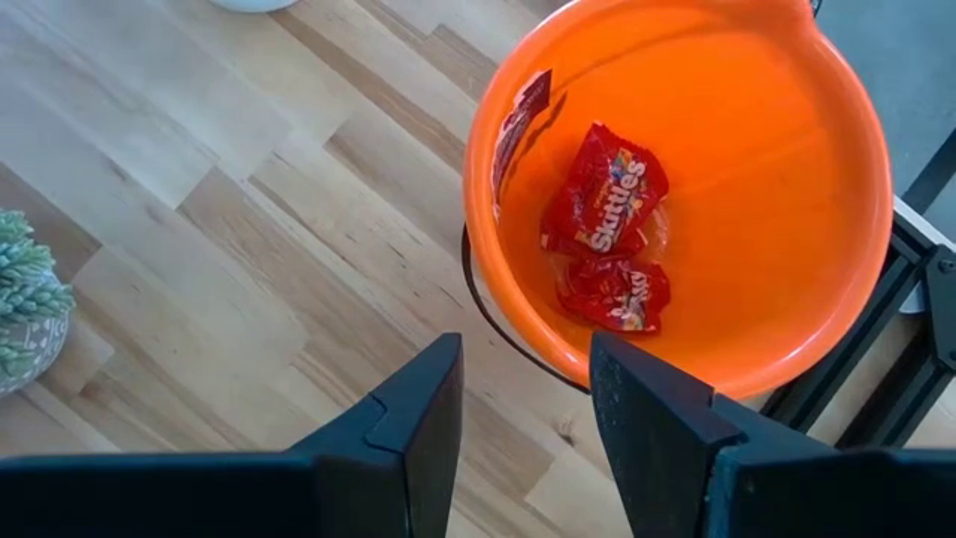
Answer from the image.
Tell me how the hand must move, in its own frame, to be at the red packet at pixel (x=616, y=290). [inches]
right: 2.5 / down: 2.2 / forward: 6.4
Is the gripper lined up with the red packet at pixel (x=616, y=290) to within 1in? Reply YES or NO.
NO
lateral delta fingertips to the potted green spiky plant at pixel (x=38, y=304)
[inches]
left: 9.1
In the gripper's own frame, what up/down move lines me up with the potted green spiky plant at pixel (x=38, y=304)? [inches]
down: 1.7
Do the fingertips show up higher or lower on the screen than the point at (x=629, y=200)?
lower
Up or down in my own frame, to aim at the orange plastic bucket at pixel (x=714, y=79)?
up
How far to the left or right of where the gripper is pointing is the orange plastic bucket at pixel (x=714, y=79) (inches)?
right: 3.7
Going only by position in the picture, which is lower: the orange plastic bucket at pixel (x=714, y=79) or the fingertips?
the fingertips
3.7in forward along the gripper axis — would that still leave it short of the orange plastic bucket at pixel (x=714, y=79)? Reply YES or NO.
YES
